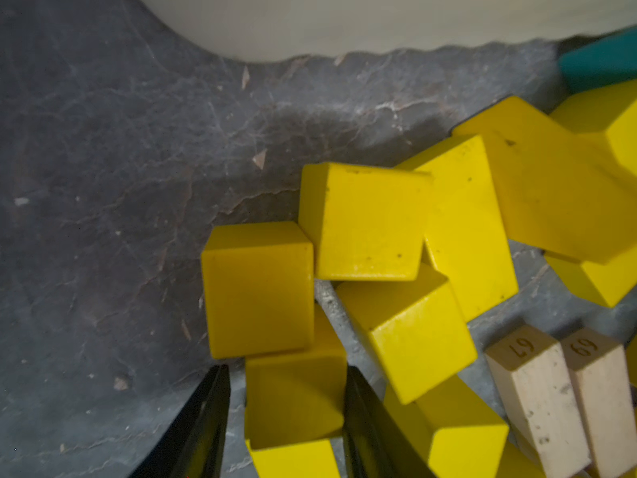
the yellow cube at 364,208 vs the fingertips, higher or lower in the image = Higher
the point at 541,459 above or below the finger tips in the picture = Below
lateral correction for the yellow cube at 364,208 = Right
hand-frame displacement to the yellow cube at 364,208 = Right 0.9 inches; up 2.4 inches; forward 0.2 inches
